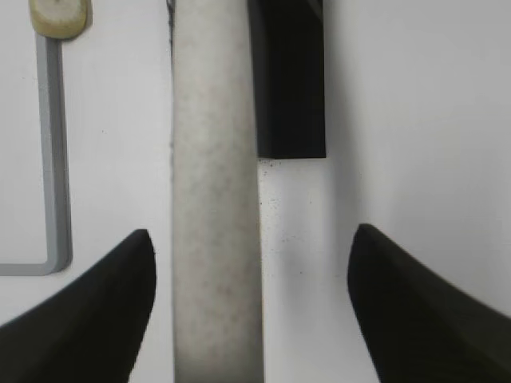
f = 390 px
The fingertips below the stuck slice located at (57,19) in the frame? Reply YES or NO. YES.
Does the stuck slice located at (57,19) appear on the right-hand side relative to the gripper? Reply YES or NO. NO
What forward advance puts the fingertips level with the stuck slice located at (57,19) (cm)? Approx. 15.7 centimetres.
